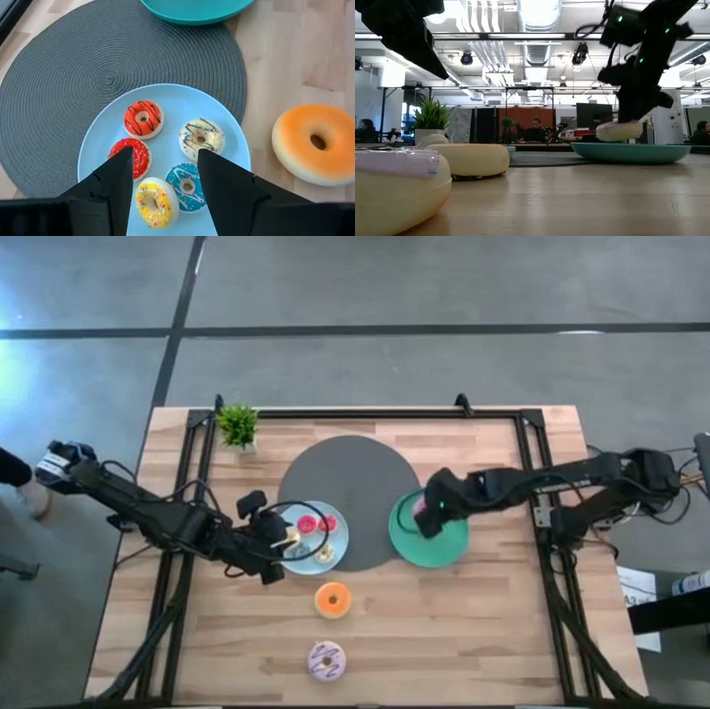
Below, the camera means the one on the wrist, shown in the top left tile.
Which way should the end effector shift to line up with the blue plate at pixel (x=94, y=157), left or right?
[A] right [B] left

B

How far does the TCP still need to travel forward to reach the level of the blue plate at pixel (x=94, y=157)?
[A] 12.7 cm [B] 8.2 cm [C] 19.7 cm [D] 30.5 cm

A

